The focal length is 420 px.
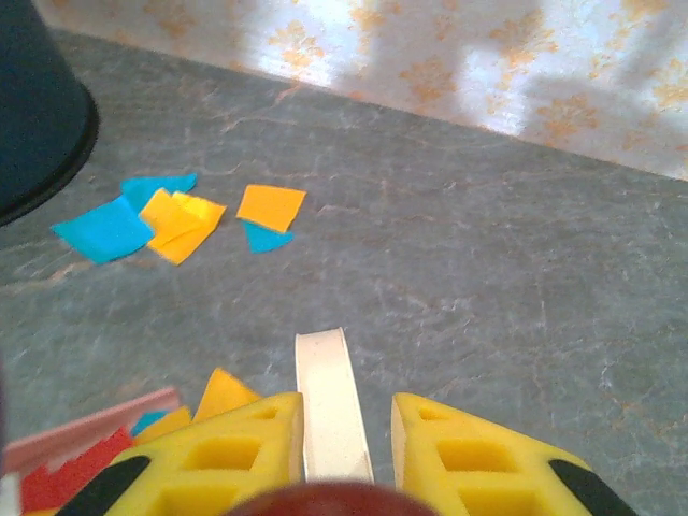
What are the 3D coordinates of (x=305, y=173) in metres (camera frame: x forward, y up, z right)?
(0.398, 0.076, -0.040)

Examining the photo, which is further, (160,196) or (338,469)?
(160,196)

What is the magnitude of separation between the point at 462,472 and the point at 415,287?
0.288m

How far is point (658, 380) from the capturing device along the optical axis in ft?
1.061

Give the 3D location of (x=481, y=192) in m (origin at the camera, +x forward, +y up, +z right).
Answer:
(0.405, 0.059, 0.128)

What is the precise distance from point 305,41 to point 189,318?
29.9 centimetres

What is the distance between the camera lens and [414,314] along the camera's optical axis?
0.334m

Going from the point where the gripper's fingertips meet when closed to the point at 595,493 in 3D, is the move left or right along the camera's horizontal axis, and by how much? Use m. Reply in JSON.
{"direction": "right", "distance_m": 0.033}

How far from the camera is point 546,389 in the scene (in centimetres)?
31.2

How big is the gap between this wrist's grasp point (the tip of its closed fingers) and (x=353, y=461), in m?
0.055

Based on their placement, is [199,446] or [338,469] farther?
[338,469]

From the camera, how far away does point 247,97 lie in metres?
0.444

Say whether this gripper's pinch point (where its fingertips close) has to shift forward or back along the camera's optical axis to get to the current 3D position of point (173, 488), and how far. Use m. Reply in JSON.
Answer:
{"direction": "back", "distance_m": 0.035}

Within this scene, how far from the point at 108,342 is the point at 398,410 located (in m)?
0.288

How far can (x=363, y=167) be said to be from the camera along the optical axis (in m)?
0.408

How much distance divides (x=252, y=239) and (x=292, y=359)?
0.109 metres

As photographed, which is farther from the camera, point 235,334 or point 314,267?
point 314,267

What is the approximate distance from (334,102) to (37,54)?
261 mm

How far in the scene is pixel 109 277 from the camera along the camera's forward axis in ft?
1.073

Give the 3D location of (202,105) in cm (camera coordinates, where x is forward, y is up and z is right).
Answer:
(43.2, 15.3, -15.0)

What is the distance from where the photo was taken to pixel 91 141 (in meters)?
0.389

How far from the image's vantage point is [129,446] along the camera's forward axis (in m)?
0.266

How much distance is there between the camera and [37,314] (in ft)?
1.008

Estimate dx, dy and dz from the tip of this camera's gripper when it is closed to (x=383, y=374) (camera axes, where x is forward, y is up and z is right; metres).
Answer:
(0.214, -0.053, 0.025)

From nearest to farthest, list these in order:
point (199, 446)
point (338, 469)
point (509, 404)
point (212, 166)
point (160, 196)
point (199, 446) → point (338, 469) → point (509, 404) → point (160, 196) → point (212, 166)

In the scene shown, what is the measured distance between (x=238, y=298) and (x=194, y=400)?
8.0cm

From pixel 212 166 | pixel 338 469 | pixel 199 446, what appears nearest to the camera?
pixel 199 446
